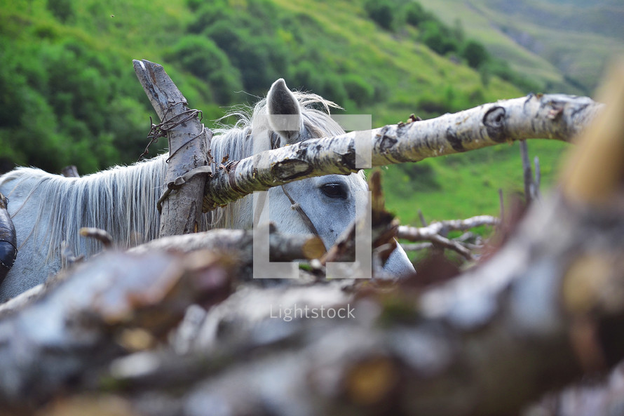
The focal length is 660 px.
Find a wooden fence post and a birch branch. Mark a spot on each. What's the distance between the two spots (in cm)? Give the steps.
Wooden fence post: at (179, 151), depth ≈ 191.8 cm
Birch branch: at (405, 142), depth ≈ 159.2 cm
Offset in the image plane ≈ 61.1 cm
Depth offset = 191.8 - 159.2 = 32.6 cm
Straight-line distance = √(offset in the image plane² + depth offset²) = √(61.1² + 32.6²) = 69.3 cm
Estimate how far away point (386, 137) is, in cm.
162.8
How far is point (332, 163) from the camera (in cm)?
170.4
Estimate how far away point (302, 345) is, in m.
0.918
